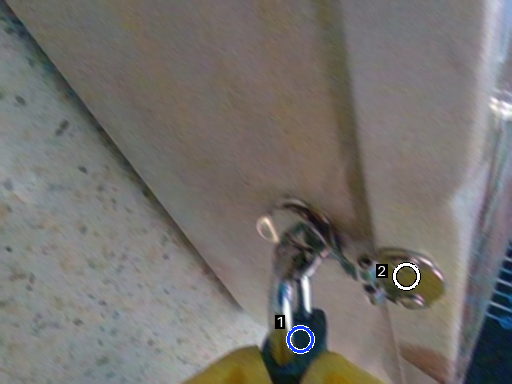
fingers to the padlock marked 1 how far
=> Roughly 12 mm.
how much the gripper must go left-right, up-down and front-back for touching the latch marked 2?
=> Right 21 mm, up 22 mm and forward 4 mm.
